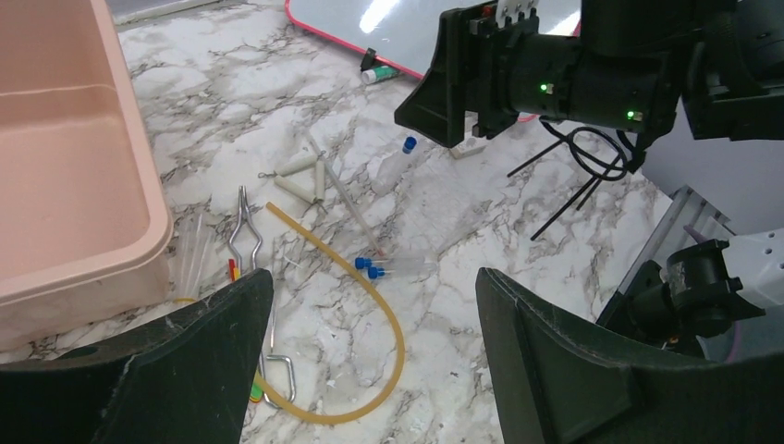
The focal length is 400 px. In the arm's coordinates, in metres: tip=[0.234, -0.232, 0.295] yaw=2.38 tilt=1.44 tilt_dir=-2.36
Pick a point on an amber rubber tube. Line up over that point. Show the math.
Amber rubber tube: pixel (330, 420)
Where the gripper would land: (306, 401)
Error right in the picture ≈ 0.024 m
Error up in the picture ≈ -0.015 m
Picture right, in the arm's axes = (cos(yaw), sin(yaw)) = (cos(2.38), sin(2.38)) = (-0.724, 0.690)
Picture up, in the arm's axes = (-sin(yaw), cos(yaw)) = (-0.690, -0.724)
Move = error right × picture right + error up × picture up = 0.024 × (-0.724, 0.690) + (-0.015) × (-0.690, -0.724) = (-0.007, 0.027) m
Goal = tip + move = (0.234, -0.232) + (-0.007, 0.027) = (0.227, -0.205) m
Distance to move = √((-0.007)² + 0.027²) = 0.028 m
Lined up before the move (within 0.02 m)? 0.028 ≥ 0.02, so no
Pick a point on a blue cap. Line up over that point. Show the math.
Blue cap: pixel (410, 143)
Where the gripper would land: (306, 401)
Error right in the picture ≈ 0.078 m
Error up in the picture ≈ 0.263 m
Picture right, in the arm's axes = (cos(yaw), sin(yaw)) = (cos(2.38), sin(2.38)) = (-0.724, 0.690)
Picture up, in the arm's axes = (-sin(yaw), cos(yaw)) = (-0.690, -0.724)
Move = error right × picture right + error up × picture up = 0.078 × (-0.724, 0.690) + 0.263 × (-0.690, -0.724) = (-0.238, -0.137) m
Goal = tip + move = (0.234, -0.232) + (-0.238, -0.137) = (-0.004, -0.369) m
Distance to move = √((-0.238)² + (-0.137)²) = 0.275 m
Lined up before the move (within 0.02 m)? 0.275 ≥ 0.02, so no
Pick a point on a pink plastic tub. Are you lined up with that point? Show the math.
Pink plastic tub: pixel (85, 219)
Where the gripper would land: (306, 401)
Error right in the picture ≈ -0.240 m
Error up in the picture ≈ 0.158 m
Picture right, in the arm's axes = (cos(yaw), sin(yaw)) = (cos(2.38), sin(2.38)) = (-0.724, 0.690)
Picture up, in the arm's axes = (-sin(yaw), cos(yaw)) = (-0.690, -0.724)
Move = error right × picture right + error up × picture up = -0.240 × (-0.724, 0.690) + 0.158 × (-0.690, -0.724) = (0.065, -0.280) m
Goal = tip + move = (0.234, -0.232) + (0.065, -0.280) = (0.299, -0.512) m
Distance to move = √(0.065² + (-0.280)²) = 0.287 m
Lined up (within 0.02 m)? 0.287 ≥ 0.02, so no
